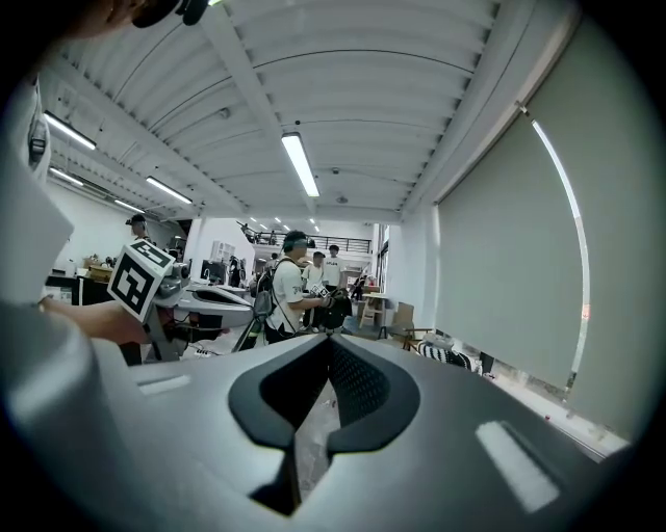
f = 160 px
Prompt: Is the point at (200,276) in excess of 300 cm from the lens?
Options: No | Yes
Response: Yes

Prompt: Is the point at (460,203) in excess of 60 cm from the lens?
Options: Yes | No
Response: Yes

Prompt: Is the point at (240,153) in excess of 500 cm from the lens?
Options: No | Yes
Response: No

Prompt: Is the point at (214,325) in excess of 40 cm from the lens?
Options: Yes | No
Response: No

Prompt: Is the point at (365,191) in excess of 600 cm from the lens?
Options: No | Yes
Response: No

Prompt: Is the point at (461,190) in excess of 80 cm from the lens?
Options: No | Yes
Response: Yes

